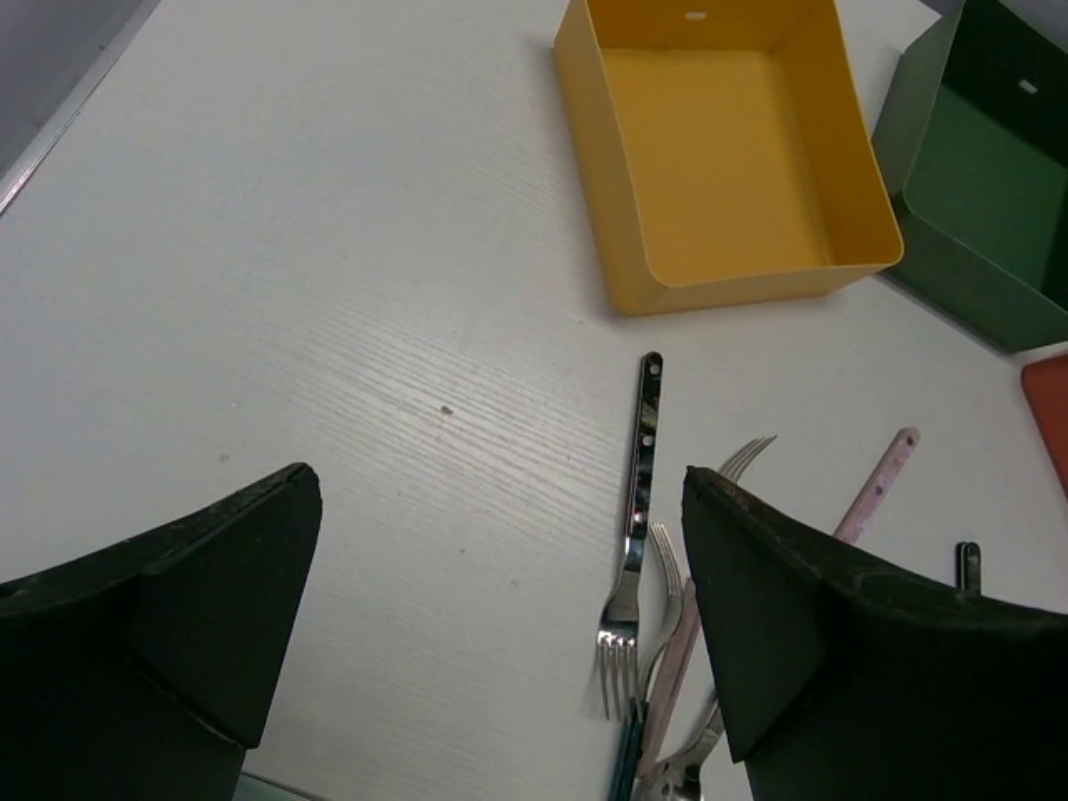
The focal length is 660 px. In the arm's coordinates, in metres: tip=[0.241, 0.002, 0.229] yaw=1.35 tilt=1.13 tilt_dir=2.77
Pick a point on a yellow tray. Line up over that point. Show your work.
Yellow tray: at (731, 179)
Spot straight below the gripper: (396, 525)
Gap right in the image ≈ 0.220 m
Gap up in the image ≈ 0.240 m
Image right, in the arm's axes = (cos(yaw), sin(yaw)) = (cos(1.35), sin(1.35)) = (0.219, 0.976)
Image up, in the arm's axes = (-sin(yaw), cos(yaw)) = (-0.976, 0.219)
Move = gap right · image right + gap up · image up = 0.220 · (0.219, 0.976) + 0.240 · (-0.976, 0.219) = (-0.186, 0.267) m
Goal = tip + move = (0.241, 0.002) + (-0.186, 0.267) = (0.055, 0.269) m
Distance to move = √((-0.186)² + 0.267²) = 0.325 m
Already lined up (within 0.02 m)? 0.325 ≥ 0.02, so no
